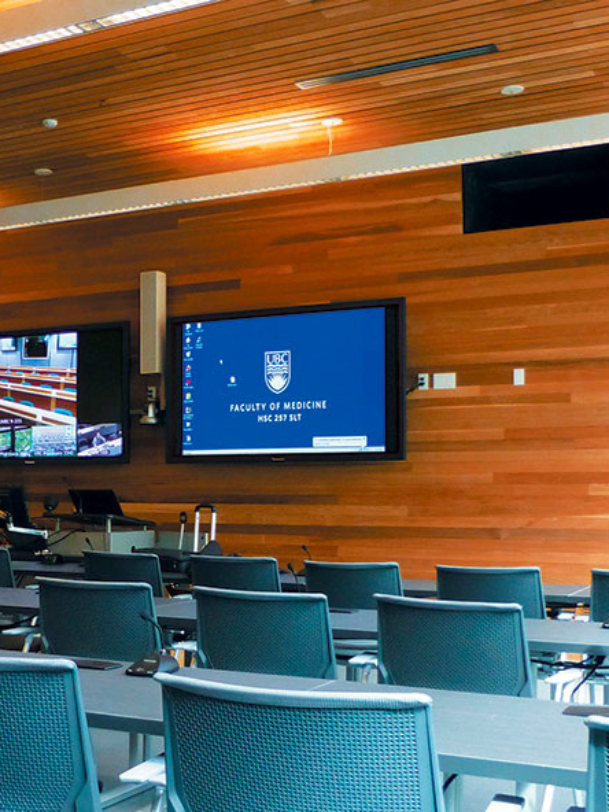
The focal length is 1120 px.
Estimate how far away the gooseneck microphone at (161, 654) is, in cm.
282.2
